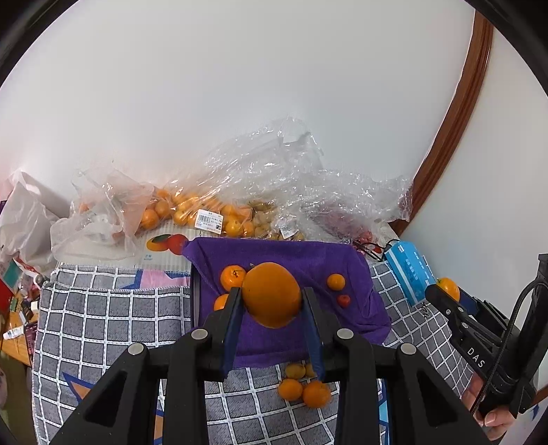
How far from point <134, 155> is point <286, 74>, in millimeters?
Roughly 342 mm in a straight line.
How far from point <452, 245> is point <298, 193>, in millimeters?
Roughly 530 mm in a straight line.
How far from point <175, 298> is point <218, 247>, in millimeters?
Roughly 114 mm in a straight line.
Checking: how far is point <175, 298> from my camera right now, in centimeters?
The depth is 28.3 cm.
